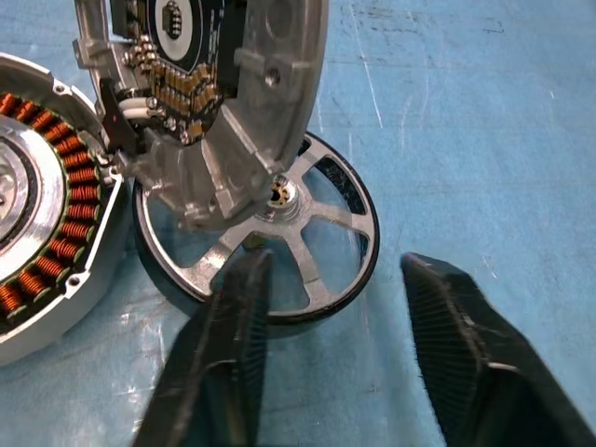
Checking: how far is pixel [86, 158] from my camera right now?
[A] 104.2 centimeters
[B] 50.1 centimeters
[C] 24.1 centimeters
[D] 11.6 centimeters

D

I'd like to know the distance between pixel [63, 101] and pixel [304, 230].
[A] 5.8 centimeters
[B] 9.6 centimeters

B

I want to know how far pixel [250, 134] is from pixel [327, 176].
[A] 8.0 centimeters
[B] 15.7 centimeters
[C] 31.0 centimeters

A

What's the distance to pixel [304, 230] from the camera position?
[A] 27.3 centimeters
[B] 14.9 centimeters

B

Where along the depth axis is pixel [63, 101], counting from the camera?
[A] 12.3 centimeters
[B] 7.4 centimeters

A

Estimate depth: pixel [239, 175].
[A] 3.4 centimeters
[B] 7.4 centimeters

B

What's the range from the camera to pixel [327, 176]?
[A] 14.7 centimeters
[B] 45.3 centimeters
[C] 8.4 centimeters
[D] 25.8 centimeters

A

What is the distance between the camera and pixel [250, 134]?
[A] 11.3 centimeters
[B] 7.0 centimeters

B

